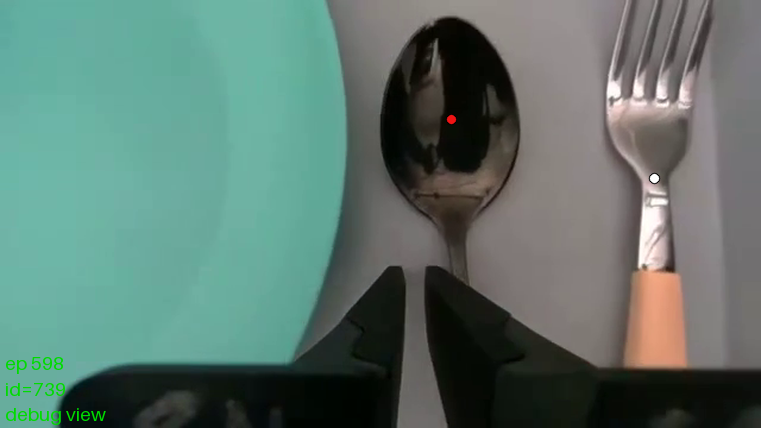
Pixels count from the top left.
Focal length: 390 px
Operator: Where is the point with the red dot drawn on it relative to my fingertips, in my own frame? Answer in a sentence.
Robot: For the tool tip to get to the point with the red dot drawn on it, move it 9 millimetres to the right, 42 millimetres up and 11 millimetres forward.
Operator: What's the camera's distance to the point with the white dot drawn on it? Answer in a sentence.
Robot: Seen from the camera, the point with the white dot drawn on it lies at a depth of 104 millimetres.
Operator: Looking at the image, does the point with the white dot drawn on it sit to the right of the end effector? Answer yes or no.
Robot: yes
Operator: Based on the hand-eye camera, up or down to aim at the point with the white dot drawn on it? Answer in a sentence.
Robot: In the camera picture, the jaws need to travel toward the point with the white dot drawn on it by going up.
